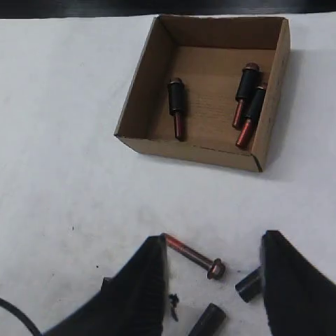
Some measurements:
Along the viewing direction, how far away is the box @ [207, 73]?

~40.3 centimeters

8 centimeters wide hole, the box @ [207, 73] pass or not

no

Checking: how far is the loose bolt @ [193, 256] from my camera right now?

~33.2 centimeters

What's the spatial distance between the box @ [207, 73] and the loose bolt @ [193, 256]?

~20.5 centimeters

